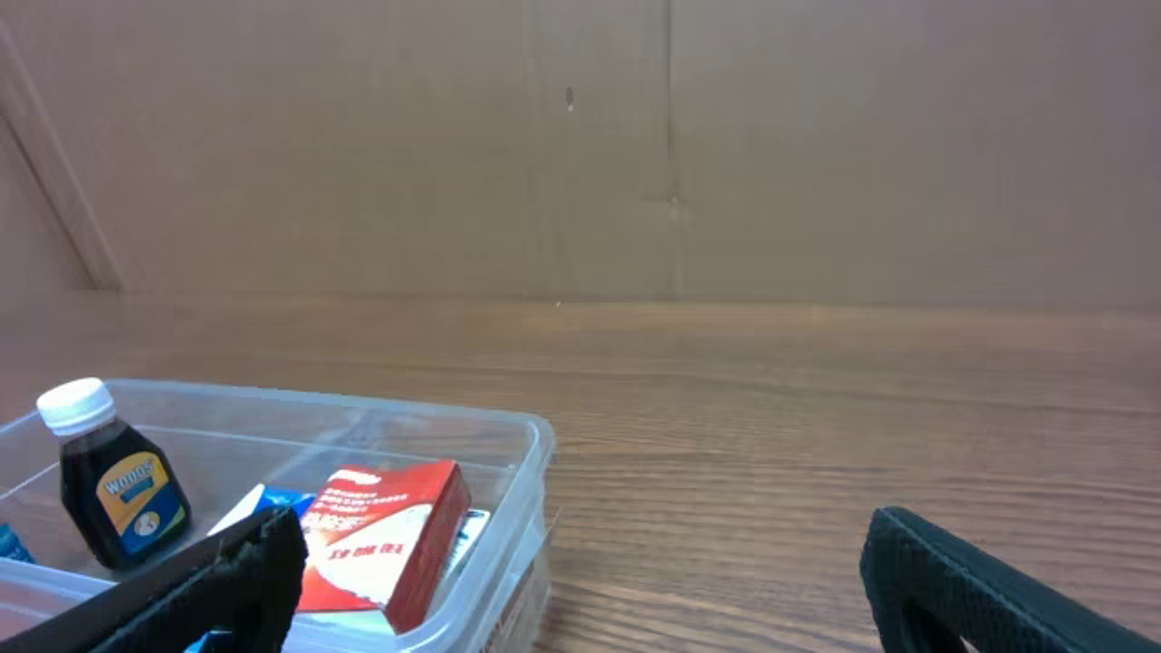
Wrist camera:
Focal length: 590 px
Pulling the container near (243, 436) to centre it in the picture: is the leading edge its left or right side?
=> Right
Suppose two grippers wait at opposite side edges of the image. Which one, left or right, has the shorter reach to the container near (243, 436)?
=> Left
